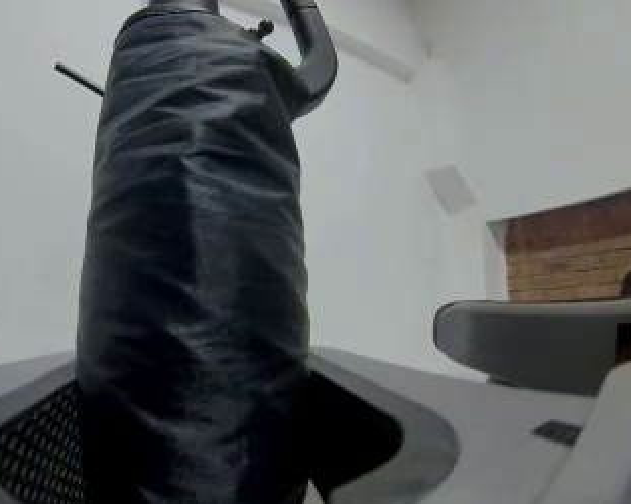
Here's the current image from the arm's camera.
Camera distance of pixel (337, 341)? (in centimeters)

101.4 cm

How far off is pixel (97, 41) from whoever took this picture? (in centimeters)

57.7 cm

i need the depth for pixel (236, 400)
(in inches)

2.8 in

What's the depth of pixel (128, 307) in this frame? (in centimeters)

6.4 cm

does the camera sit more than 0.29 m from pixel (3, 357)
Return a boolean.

true

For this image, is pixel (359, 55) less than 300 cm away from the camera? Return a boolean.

true

